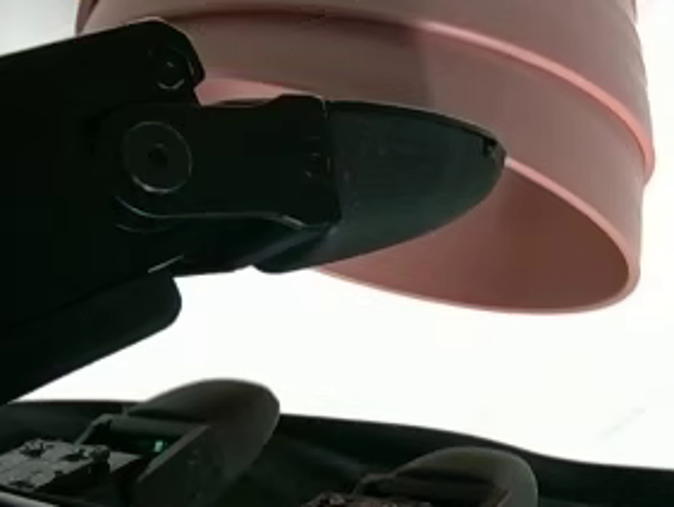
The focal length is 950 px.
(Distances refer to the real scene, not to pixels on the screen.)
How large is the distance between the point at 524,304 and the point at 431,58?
0.332 ft

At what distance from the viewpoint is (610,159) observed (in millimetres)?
175

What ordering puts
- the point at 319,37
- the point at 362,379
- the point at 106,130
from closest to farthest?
the point at 106,130 < the point at 319,37 < the point at 362,379

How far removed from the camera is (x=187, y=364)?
19.40 inches

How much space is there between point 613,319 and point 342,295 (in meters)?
0.138

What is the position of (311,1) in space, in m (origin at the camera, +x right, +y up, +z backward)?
(-0.004, 0.037, -0.145)

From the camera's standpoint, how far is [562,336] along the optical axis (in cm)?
48.4

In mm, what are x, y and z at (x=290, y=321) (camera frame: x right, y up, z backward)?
(-22, -34, -458)

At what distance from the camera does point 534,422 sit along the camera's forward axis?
586 mm

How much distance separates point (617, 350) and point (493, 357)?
66 mm

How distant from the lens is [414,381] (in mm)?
532

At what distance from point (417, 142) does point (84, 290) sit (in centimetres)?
4.6

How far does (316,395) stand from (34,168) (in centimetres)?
46.1

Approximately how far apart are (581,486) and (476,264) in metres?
0.775

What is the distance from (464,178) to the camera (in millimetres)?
124

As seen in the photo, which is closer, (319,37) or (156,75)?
(156,75)

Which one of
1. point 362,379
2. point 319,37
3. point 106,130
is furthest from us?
point 362,379

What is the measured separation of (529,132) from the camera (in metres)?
0.154

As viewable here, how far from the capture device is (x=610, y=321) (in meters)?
0.469

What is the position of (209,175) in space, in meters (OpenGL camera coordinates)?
(-0.013, 0.008, -0.098)

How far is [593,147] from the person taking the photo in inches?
6.72

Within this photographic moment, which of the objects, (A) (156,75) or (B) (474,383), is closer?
(A) (156,75)
